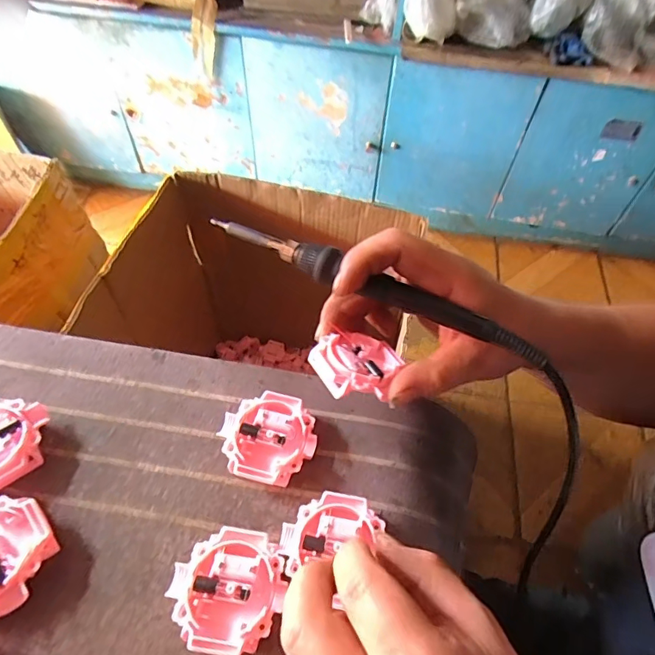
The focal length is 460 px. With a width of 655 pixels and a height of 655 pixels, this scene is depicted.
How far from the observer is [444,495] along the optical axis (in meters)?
0.282

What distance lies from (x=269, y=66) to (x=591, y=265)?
3.323ft

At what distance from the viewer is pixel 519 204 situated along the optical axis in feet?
3.979

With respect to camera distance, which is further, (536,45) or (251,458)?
(536,45)

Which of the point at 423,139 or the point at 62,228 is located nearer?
the point at 62,228

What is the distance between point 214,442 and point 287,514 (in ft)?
0.205

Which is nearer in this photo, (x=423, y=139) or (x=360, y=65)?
(x=360, y=65)

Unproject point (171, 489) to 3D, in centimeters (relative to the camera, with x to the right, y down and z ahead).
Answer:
(-8.8, 9.2, 26.5)

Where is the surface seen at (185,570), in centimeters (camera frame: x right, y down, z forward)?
(-7.0, 12.0, 23.1)

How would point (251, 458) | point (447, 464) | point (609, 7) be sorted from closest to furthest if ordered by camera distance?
point (251, 458) → point (447, 464) → point (609, 7)

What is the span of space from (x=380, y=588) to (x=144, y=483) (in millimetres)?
155

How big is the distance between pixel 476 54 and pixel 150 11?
702 mm

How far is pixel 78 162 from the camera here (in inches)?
54.30

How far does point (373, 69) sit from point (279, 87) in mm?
226

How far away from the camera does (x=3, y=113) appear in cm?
128.2

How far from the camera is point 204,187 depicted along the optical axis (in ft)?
2.333

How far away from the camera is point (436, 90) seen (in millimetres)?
1006

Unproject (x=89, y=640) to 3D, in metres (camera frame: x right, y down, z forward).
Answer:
(-0.113, 0.149, 0.226)

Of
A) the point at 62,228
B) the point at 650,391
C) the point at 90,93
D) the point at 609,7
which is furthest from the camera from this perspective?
the point at 90,93

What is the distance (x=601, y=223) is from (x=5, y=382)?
1387mm

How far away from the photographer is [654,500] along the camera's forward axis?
627mm

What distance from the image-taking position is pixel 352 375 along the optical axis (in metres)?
0.246

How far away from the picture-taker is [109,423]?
28.9 cm
